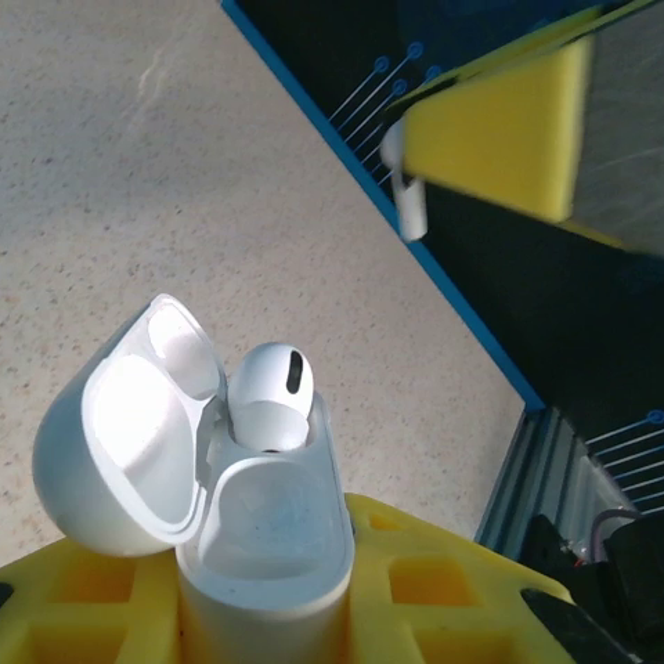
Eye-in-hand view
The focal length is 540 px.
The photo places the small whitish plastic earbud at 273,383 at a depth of 0.088m.
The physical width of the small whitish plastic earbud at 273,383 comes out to 0.015m.
